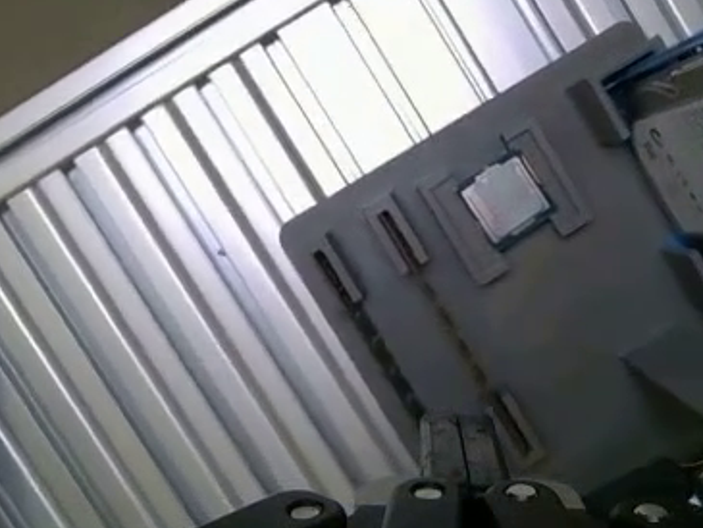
viewer distance to point column 14, row 361 - 401 mm
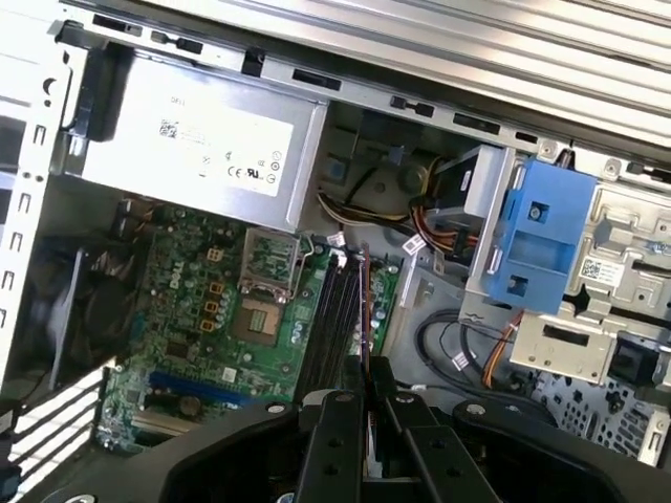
viewer distance to point column 375, row 176 - 392 mm
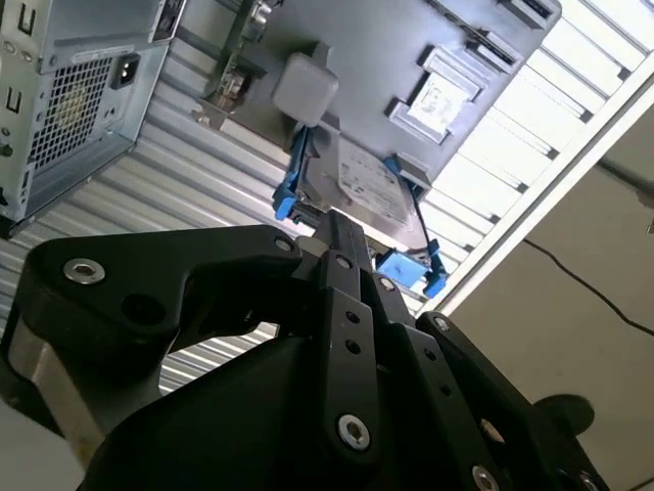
viewer distance to point column 266, row 183 - 391 mm
